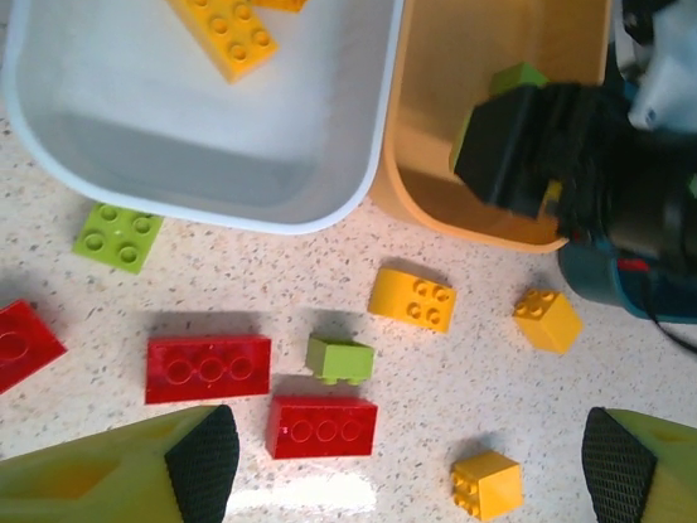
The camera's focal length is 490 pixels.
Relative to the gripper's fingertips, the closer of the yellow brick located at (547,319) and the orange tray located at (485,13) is the yellow brick.
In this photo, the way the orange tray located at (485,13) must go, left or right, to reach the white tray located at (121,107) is left.
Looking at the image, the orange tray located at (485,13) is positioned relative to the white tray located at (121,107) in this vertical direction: up.
